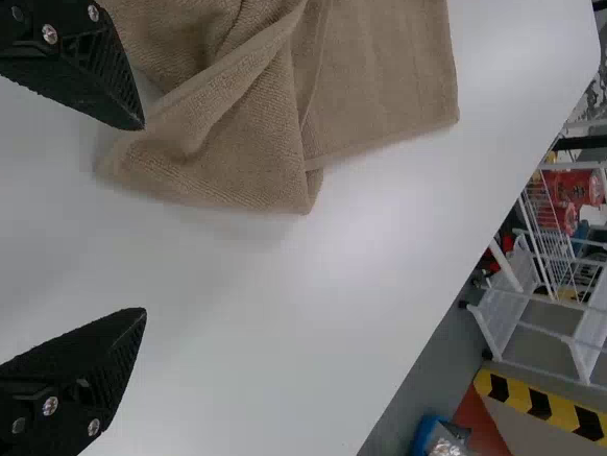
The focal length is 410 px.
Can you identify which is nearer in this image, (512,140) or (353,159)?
(353,159)

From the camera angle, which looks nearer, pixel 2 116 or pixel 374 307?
pixel 2 116

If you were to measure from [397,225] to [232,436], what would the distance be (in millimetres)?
247

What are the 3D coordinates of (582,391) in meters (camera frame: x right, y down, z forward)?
(1.205, 0.709, 1.783)

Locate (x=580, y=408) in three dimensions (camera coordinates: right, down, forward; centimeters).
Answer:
(117.3, 76.7, 175.2)

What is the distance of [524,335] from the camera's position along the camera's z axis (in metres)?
2.105

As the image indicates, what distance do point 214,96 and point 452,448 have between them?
1971 millimetres

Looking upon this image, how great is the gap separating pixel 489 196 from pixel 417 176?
5.79 inches

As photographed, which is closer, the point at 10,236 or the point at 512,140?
the point at 10,236

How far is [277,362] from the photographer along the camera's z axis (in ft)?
1.128

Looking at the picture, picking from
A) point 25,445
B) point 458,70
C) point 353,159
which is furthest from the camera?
point 458,70

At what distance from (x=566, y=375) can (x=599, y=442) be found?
275 millimetres

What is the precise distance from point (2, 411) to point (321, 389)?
30.2 cm

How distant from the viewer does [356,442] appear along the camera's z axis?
1.327 ft

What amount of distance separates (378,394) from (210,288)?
0.224 metres

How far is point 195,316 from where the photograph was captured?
0.297 metres

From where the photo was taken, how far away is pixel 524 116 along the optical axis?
0.572 m

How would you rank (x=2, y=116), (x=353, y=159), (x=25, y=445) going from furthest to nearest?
(x=353, y=159) > (x=2, y=116) > (x=25, y=445)

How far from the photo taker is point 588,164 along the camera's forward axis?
1.230m

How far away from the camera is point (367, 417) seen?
1.353 ft

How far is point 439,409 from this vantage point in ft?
6.379

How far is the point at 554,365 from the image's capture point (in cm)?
192.3

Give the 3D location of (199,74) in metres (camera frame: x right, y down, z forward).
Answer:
(-0.062, -0.092, 0.242)
